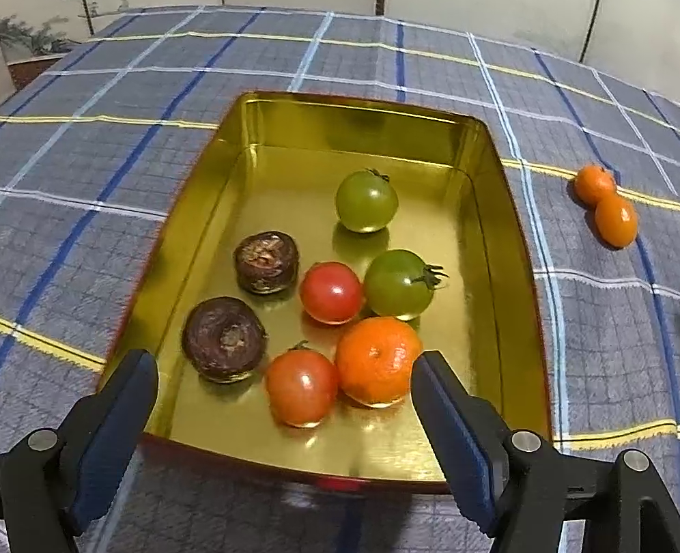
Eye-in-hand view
the spot at 221,220 behind the spot at 198,191 (depth) (millimetres): 35
the spot at 482,295 depth estimate (millimetres): 235
lens-to-spot at 113,138 distance (millimetres): 306
front-most of the spot at 500,494, the spot at 360,180: spot at 500,494
measured distance the spot at 482,295 to the spot at 472,122 (millimetres): 120
the spot at 472,122 distance from lens (millimetres): 266
